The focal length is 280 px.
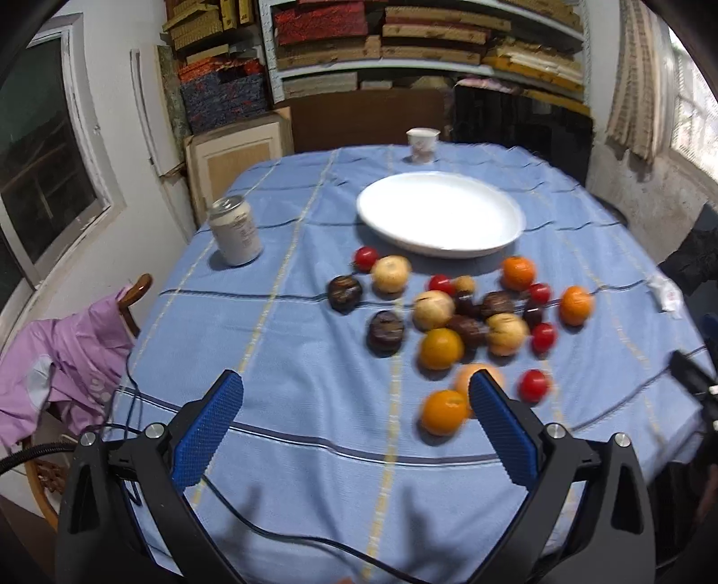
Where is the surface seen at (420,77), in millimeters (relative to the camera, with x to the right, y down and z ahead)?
(357, -1187, 1122)

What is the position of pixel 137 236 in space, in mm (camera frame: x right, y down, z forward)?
(-1078, -297, 1036)

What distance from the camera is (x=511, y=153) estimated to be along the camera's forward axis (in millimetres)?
672

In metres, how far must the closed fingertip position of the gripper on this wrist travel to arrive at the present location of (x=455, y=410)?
0.10

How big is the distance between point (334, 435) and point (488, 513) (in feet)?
0.46

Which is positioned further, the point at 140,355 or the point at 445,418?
the point at 140,355

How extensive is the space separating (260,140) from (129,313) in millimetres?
1122

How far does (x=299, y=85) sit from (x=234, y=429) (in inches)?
61.30

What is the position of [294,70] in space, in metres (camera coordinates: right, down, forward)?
(-0.312, -1.164, 1.046)

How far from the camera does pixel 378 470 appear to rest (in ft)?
0.59

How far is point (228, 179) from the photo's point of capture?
4.364 feet

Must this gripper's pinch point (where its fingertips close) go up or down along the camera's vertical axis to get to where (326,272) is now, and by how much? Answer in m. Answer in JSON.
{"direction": "up", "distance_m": 0.064}

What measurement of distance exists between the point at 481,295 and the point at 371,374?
6.39 inches

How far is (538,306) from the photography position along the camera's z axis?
0.25 m

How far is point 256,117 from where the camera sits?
1.18m

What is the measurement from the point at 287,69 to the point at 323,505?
1624 mm

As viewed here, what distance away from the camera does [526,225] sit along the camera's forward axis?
0.40 meters

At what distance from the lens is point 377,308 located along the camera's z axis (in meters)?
0.30

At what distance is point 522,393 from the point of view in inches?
7.83

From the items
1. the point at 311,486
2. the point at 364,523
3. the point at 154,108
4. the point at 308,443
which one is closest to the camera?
the point at 364,523

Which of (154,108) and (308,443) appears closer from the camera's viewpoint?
(308,443)

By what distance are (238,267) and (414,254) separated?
0.819ft

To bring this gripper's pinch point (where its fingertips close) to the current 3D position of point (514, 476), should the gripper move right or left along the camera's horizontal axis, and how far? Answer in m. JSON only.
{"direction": "right", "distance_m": 0.049}

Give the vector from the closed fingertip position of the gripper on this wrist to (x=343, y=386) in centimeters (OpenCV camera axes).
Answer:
(-1.0, 4.4, 10.3)

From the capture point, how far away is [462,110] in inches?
43.59

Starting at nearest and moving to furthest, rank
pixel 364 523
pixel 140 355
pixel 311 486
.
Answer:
pixel 364 523 → pixel 311 486 → pixel 140 355
